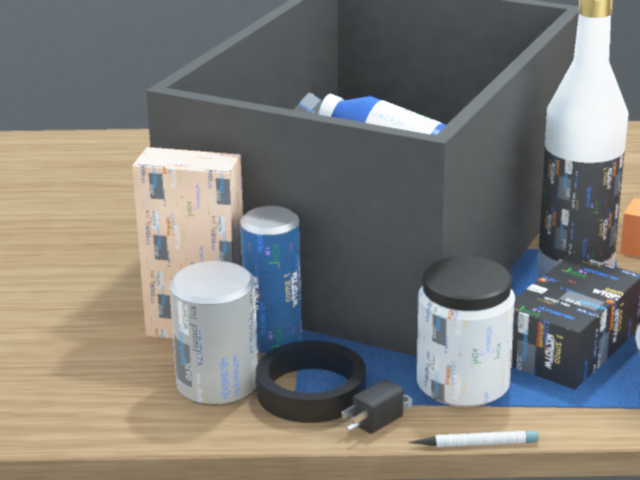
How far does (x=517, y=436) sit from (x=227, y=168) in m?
0.347

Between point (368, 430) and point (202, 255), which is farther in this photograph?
point (202, 255)

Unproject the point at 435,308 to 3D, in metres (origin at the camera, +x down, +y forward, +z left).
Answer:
(0.058, 1.245, -0.099)

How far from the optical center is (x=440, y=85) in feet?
5.460

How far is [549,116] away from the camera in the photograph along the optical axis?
1.385m

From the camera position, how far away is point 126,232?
1593mm

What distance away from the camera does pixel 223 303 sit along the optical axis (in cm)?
123.9

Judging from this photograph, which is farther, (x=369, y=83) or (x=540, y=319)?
(x=369, y=83)

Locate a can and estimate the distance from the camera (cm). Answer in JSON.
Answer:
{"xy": [214, 332], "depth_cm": 125.0}

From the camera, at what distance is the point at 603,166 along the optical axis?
4.522 feet

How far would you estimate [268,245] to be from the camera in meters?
1.301

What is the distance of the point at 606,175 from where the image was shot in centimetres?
138.4

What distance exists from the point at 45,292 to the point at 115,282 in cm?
7.1

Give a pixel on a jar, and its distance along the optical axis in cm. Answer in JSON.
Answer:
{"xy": [465, 331], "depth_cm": 123.7}

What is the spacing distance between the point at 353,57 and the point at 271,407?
565 mm

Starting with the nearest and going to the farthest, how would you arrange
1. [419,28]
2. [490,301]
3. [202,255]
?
[490,301] < [202,255] < [419,28]

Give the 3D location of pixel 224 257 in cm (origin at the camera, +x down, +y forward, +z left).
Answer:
(1.6, 133.8, 8.8)

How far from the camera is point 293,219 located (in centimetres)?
131.2

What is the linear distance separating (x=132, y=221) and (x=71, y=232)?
0.069 m
